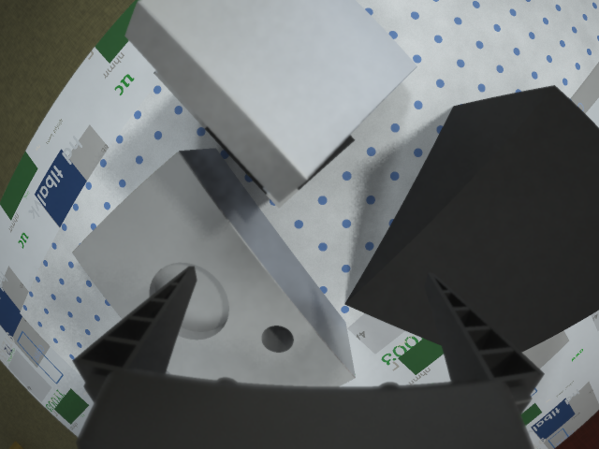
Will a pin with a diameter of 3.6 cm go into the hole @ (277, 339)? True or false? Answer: False
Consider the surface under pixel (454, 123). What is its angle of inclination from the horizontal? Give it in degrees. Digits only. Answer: 90
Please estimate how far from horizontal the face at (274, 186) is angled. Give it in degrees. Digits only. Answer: 37
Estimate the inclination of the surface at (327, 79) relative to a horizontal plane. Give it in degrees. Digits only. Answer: 53
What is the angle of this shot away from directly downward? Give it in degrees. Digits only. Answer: 13
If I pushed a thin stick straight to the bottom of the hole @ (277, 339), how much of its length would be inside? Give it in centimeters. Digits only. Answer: 2.3
